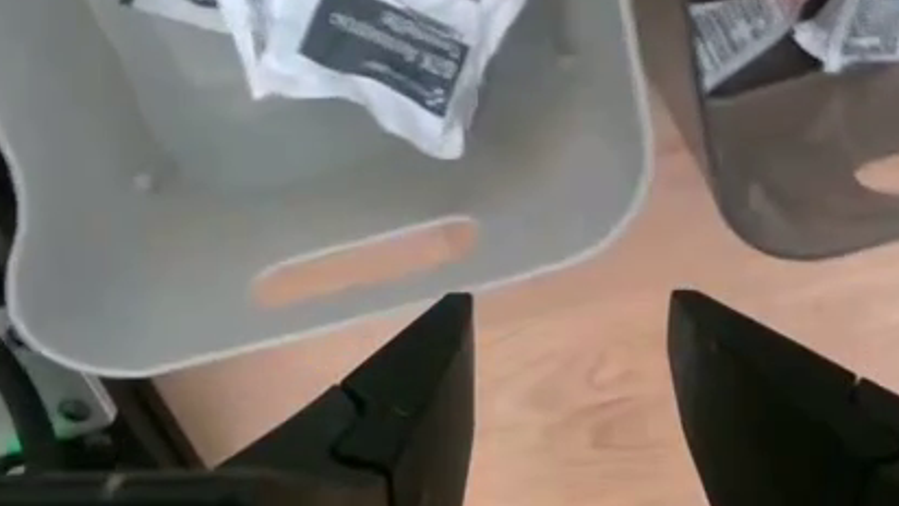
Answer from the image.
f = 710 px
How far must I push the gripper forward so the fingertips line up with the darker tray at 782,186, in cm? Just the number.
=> 6.8
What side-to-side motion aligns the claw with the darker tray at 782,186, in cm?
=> 5.9 to the right
